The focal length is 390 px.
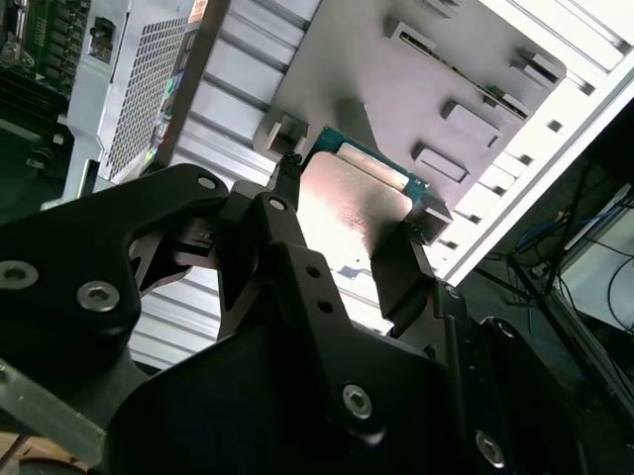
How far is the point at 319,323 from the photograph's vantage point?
0.073m

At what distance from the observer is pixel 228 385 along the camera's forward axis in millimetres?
63

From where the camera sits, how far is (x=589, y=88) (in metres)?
0.359

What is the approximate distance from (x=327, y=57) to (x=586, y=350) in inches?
43.04

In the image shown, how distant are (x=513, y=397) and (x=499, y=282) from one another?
1248 millimetres

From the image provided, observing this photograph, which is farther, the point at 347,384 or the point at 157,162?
the point at 157,162

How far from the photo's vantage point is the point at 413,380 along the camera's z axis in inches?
3.13

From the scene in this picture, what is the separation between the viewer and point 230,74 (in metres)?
0.355

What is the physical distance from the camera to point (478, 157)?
0.388 metres

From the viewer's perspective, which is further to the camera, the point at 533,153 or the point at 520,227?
the point at 520,227

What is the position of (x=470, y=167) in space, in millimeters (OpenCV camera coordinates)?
(155, -68, 393)

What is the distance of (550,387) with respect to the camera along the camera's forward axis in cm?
9.4

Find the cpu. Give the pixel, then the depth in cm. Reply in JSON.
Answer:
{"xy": [347, 203], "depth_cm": 14.8}

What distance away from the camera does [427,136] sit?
377mm

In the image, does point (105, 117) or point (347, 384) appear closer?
point (347, 384)

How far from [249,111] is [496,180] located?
26.2 centimetres

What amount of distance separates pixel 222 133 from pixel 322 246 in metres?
0.269

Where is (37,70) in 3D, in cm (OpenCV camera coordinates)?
(-23.9, -14.2, 33.3)
